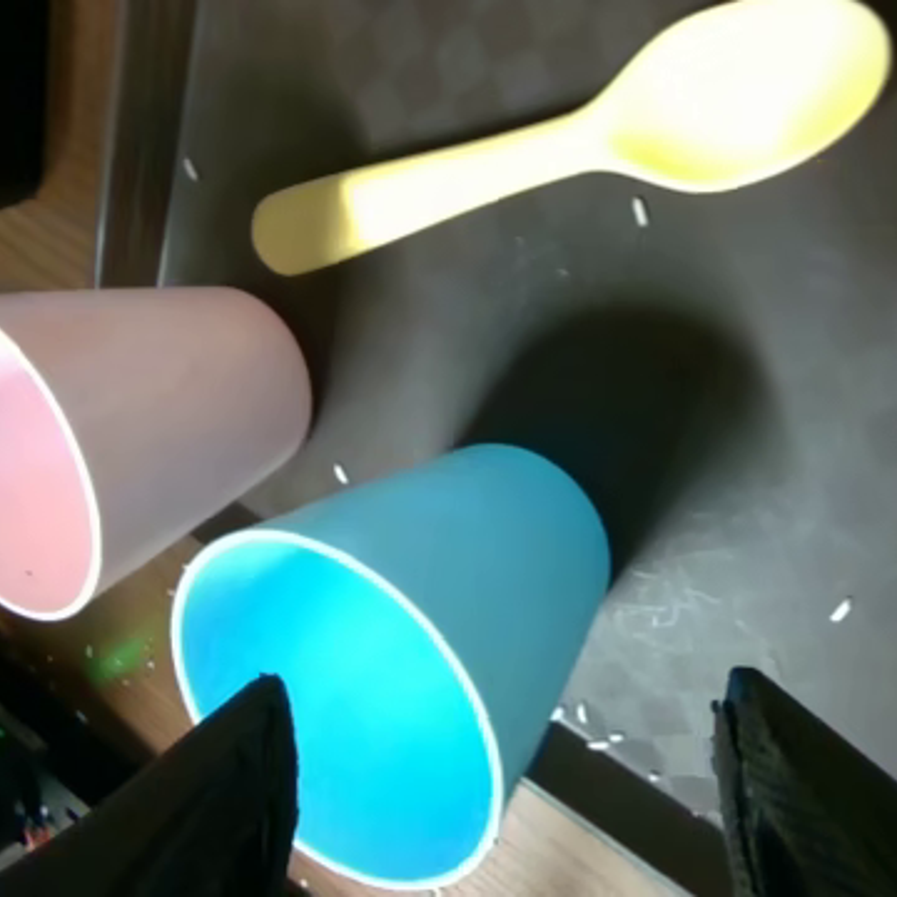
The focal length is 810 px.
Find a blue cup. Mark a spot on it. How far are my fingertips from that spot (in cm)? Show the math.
Where the fingertips would meet: at (489, 741), depth ≈ 9.5 cm
Blue cup: at (402, 599), depth ≈ 13.3 cm
Ahead = object depth − fingertip depth = 13.3 − 9.5 = 3.8 cm
Right of the fingertips ≈ -1.4 cm
Down from the fingertips ≈ -0.9 cm
Distance = √(ahead² + right² + down²) = √(3.8² + (-1.4)² + (-0.9)²) = 4.1 cm
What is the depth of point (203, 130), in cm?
22.9
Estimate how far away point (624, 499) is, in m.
0.203
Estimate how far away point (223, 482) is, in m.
0.209
